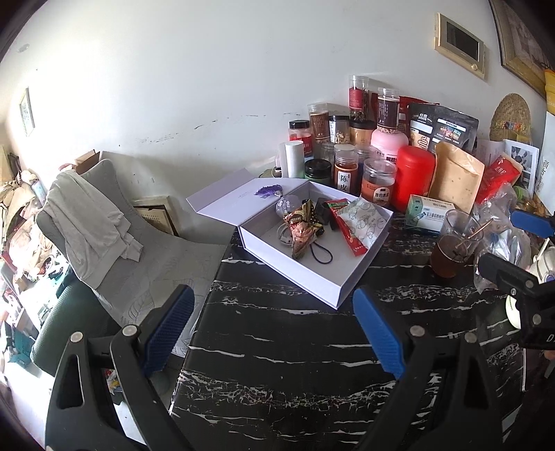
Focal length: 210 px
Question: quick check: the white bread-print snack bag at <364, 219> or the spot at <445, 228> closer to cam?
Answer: The nearer one is the spot at <445, 228>.

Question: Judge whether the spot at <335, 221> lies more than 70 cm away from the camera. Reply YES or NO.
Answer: NO

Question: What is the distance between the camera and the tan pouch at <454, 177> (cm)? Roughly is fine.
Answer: Maybe 34 cm.

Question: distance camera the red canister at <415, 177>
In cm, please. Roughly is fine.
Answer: It's roughly 40 cm from the lens.

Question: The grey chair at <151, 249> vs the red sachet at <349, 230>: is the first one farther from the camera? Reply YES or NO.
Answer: YES

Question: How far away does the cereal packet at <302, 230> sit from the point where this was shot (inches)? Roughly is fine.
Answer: Looks like 14 in.

